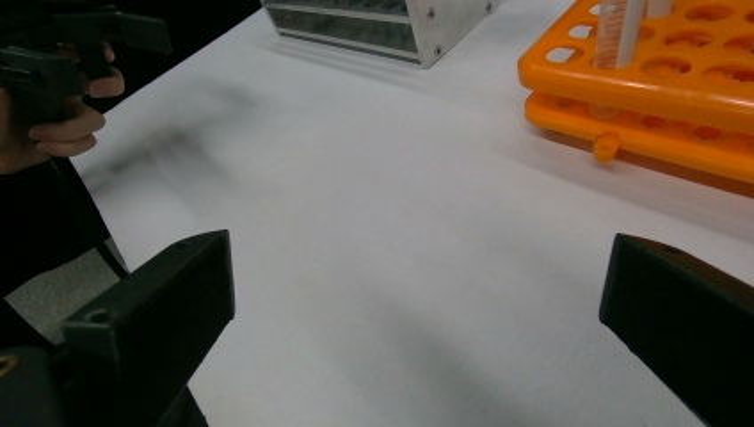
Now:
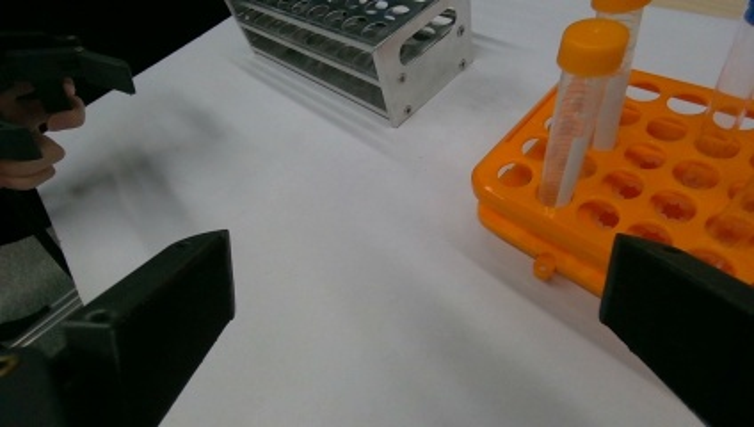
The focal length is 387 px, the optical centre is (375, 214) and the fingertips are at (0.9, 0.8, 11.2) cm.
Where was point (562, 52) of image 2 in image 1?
out of view
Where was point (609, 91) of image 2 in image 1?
out of view
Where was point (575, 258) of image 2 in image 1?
[643, 131]
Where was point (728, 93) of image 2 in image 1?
out of view
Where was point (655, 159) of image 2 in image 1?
[721, 15]
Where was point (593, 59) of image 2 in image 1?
out of view
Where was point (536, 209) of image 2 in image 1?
[593, 74]
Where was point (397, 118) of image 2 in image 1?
[428, 58]
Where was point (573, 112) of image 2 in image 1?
out of view
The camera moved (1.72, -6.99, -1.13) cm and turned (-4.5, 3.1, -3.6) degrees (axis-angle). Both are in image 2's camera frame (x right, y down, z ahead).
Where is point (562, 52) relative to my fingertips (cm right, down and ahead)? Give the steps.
Same point in image 1: out of view, so can't triangulate
Depth by eye ≈ 13.5 cm
Right of the camera = (x - centre x) * depth / focal length = (562 - 375) * 13.5 / 387 = 6.5 cm
Down from the camera = (y - centre y) * depth / focal length = (52 - 214) * 13.5 / 387 = -5.7 cm
From the fingertips = (right, down, depth) - fingertips = (6.5, -5.7, 13.5) - (0.9, 0.8, 11.2) = (5.6, -6.5, 2.3) cm
If I closed now, would that point be between the fingertips? no
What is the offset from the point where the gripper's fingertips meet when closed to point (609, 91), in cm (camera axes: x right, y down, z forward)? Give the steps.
Same point in image 1: out of view, so can't triangulate
Depth by eye ≈ 17.6 cm
Right of the camera = (x - centre x) * depth / focal length = (609 - 375) * 17.6 / 387 = 10.6 cm
Down from the camera = (y - centre y) * depth / focal length = (91 - 214) * 17.6 / 387 = -5.6 cm
From the fingertips = (right, down, depth) - fingertips = (10.6, -5.6, 17.6) - (0.9, 0.8, 11.2) = (9.7, -6.4, 6.4) cm
If I closed now, would that point be between the fingertips? no
